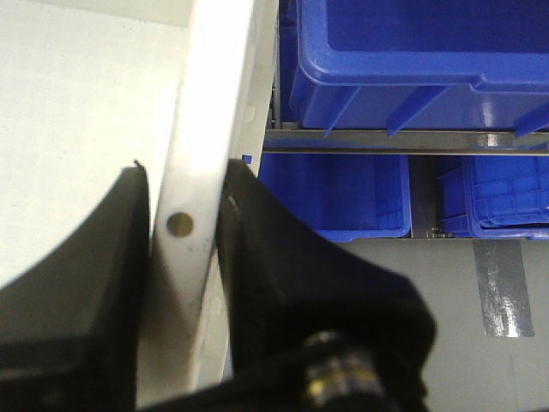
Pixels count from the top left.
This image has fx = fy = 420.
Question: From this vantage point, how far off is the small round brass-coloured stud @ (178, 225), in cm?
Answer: Roughly 10.3 centimeters.

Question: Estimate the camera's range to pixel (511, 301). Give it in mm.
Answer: Roughly 1129 millimeters.

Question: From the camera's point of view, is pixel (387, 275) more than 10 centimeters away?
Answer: Nope.

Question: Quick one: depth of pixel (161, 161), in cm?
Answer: Roughly 29.5 centimeters.

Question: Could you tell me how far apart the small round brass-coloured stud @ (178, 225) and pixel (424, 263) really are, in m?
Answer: Roughly 1.122 meters.

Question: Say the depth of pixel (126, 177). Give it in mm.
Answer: Roughly 110 millimeters.

